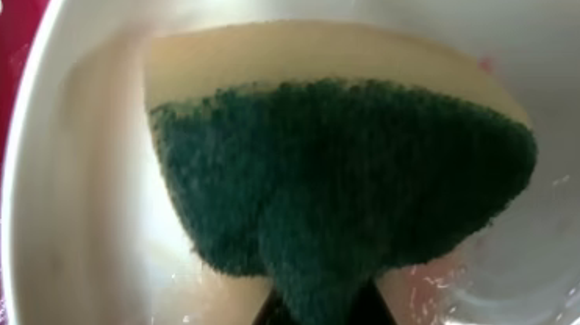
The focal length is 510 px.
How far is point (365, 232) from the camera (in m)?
0.08
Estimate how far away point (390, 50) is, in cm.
8.6
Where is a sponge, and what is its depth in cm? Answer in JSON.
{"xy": [346, 142], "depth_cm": 7.5}
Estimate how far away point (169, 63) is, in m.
0.08
